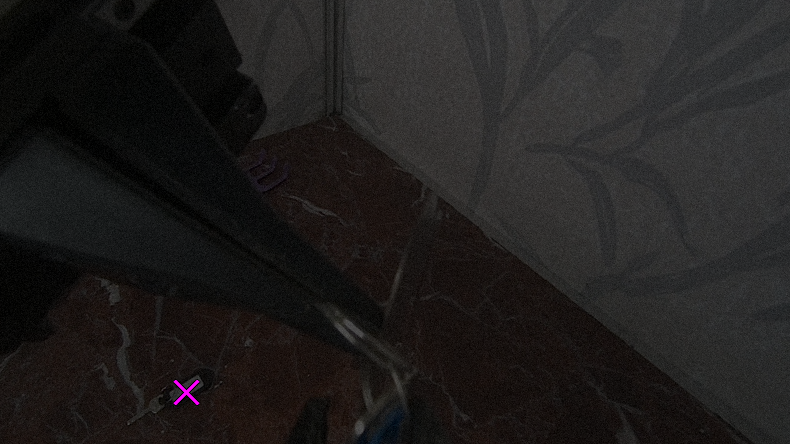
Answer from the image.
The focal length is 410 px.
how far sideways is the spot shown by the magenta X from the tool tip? Something like 17.2cm to the left.
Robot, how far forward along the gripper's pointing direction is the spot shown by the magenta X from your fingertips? 21.5cm in the pointing direction.
